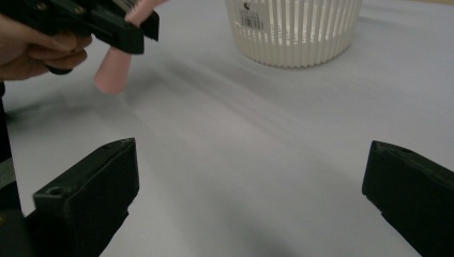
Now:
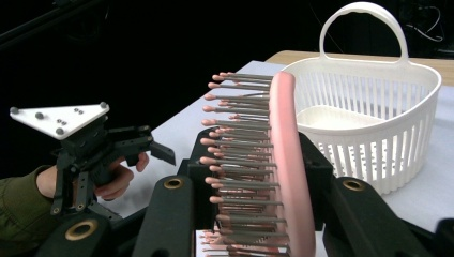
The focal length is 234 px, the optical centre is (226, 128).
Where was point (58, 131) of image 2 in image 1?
out of view
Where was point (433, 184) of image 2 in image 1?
[353, 57]
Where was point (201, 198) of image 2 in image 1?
moved
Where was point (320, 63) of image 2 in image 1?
out of view
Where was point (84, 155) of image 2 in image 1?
out of view
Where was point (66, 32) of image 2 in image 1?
out of view
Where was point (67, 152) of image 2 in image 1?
out of view
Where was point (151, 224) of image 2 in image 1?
on the gripper
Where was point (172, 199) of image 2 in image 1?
on the gripper
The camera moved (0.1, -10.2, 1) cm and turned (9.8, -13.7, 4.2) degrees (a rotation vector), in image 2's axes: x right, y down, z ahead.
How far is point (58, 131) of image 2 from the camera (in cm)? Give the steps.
In image 1: out of view, so can't triangulate
Depth ≈ 23.6 cm
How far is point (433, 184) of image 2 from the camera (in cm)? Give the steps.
In image 1: (353, 57)
Lens distortion: small
With the camera's turn undone = (353, 57) rotated by (-9.8, 13.7, -4.2) degrees = (424, 78)
Shift in y = 78 - 184 = -106 px
Pixels from centre = 78 - 128 = -50 px
Depth = (focal length * move down - pixels from centre * move ahead) / shift = (234 * (-10.2) - (-50) * 1) / (-106) = (-2386.8 - (-50)) / (-106) = -2336.8 / (-106) = 22.0 cm
